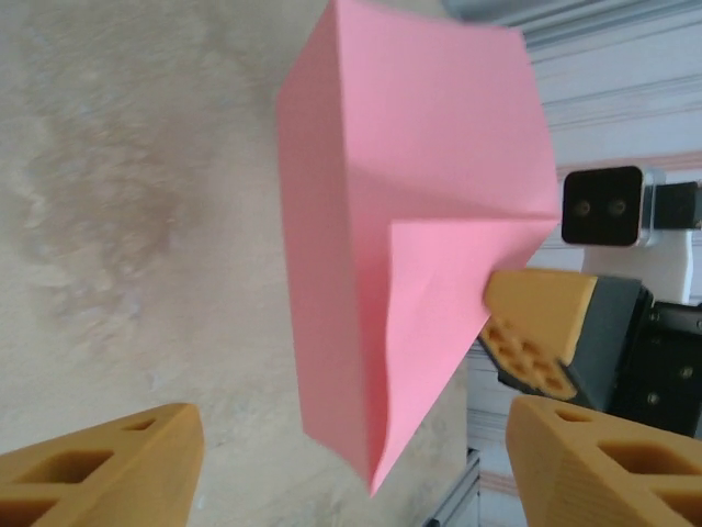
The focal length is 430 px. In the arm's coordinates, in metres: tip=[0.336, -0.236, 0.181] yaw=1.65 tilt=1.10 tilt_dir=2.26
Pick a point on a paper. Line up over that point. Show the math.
Paper: pixel (420, 189)
Going straight down, the gripper lands at: (20, 354)
Offset right in the image ~ 0.063 m
Offset up in the image ~ 0.065 m
Image right, in the arm's axes = (cos(yaw), sin(yaw)) = (cos(1.65), sin(1.65)) = (-0.079, 0.997)
Image up, in the arm's axes = (-sin(yaw), cos(yaw)) = (-0.997, -0.079)
Move = offset right * image right + offset up * image up = 0.063 * (-0.079, 0.997) + 0.065 * (-0.997, -0.079) = (-0.070, 0.058) m
Target = tip + move = (0.336, -0.236) + (-0.070, 0.058) = (0.266, -0.178) m
Length of the move = sqrt((-0.070)**2 + 0.058**2) = 0.091 m
Lined up to begin with (within 0.02 m)? 0.091 >= 0.02, so no
